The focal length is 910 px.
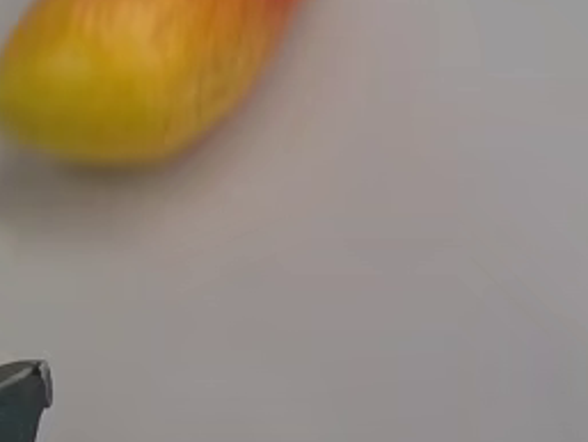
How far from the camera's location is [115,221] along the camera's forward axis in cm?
20.6

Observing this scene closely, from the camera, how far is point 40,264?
0.20 m

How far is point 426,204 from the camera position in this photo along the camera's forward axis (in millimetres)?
228

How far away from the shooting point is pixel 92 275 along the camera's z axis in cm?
19.8

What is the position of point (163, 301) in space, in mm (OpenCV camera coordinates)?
(-29, 18, 198)

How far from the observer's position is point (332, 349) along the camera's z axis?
0.20 metres

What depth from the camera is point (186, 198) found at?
21.4 cm

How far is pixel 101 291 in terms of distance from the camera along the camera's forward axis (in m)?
0.20

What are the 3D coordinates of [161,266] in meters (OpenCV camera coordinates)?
(-0.030, 0.011, 0.203)

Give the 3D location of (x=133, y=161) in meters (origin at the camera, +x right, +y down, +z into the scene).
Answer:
(-0.035, -0.013, 0.201)

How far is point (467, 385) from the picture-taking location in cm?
20.0

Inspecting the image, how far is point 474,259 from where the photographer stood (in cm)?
22.1
